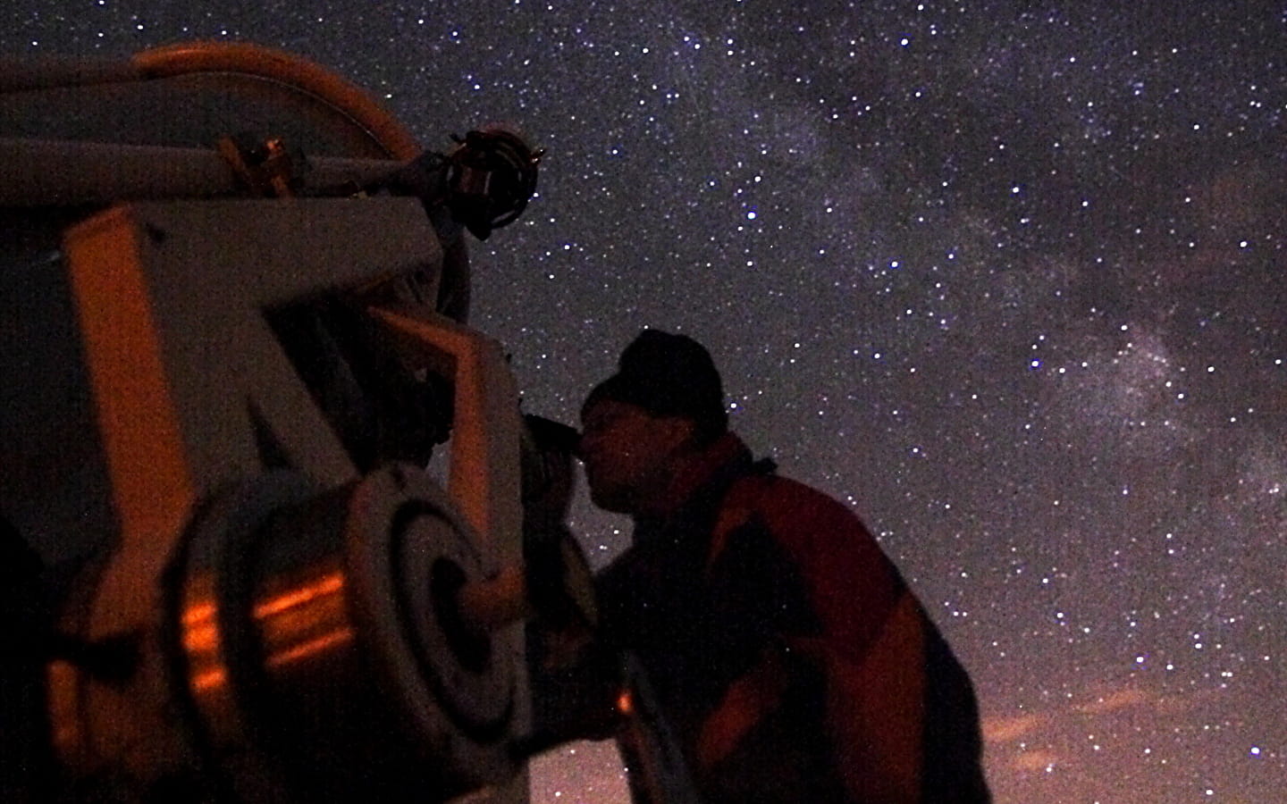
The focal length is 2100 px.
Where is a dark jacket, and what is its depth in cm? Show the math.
Location: (790, 648)
Edges: (640, 520), (979, 801)
Size in pixels = √((979 - 640)² + (801 - 520)²) = 440 px
True size ≈ 58.0 cm
Depth = focal length · true size / size in pixels = 2100 · 58.0 / 440 = 276.8 cm
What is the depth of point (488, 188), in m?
3.048
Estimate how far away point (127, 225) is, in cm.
209.5
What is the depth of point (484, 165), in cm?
305.0
